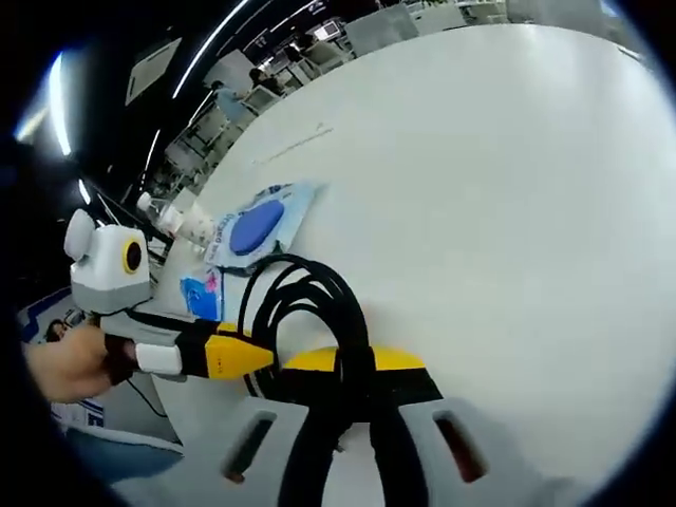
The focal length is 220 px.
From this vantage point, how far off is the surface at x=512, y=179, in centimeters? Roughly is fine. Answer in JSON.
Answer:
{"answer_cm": 13}
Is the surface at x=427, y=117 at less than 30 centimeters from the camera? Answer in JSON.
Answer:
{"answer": true}
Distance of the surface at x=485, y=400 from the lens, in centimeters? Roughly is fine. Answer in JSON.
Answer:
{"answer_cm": 8}
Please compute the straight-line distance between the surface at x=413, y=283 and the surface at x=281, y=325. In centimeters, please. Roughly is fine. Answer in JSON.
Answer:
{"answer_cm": 12}
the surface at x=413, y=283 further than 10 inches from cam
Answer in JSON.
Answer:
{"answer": false}
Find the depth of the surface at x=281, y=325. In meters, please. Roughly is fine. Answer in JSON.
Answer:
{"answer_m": 0.18}
